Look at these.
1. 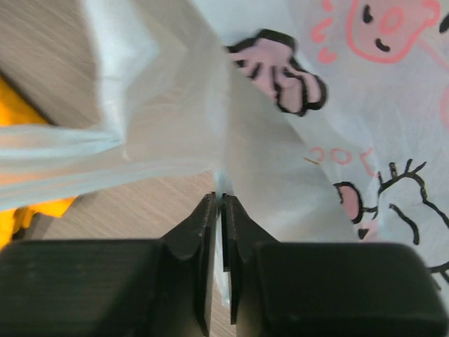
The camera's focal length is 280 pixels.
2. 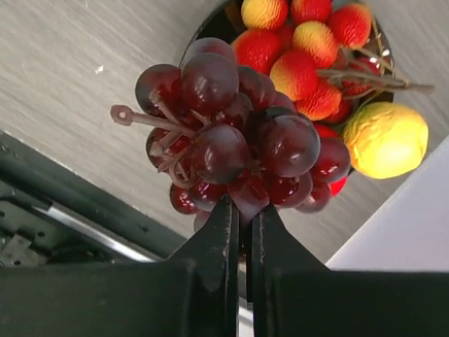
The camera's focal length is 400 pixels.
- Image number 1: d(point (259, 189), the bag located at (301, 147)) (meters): 0.051
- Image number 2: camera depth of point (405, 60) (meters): 0.416
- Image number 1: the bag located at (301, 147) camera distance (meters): 0.237
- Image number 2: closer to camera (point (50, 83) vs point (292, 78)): point (292, 78)
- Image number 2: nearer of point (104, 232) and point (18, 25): point (18, 25)
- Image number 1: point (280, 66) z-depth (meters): 0.227
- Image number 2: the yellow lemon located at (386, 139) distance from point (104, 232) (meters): 0.298
